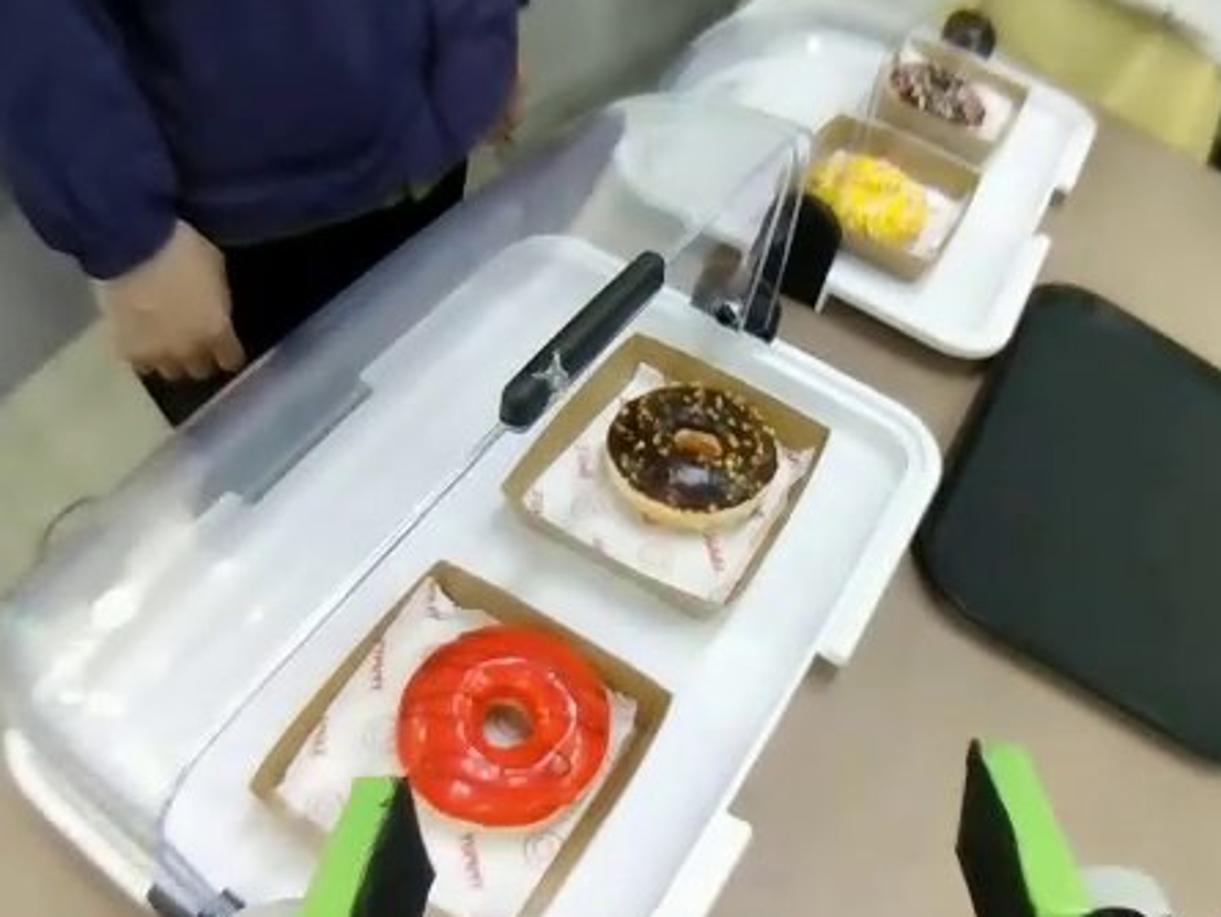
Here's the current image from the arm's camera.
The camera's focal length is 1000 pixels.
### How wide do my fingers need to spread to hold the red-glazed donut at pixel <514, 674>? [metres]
0.090

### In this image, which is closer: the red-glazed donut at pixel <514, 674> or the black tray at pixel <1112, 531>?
red-glazed donut

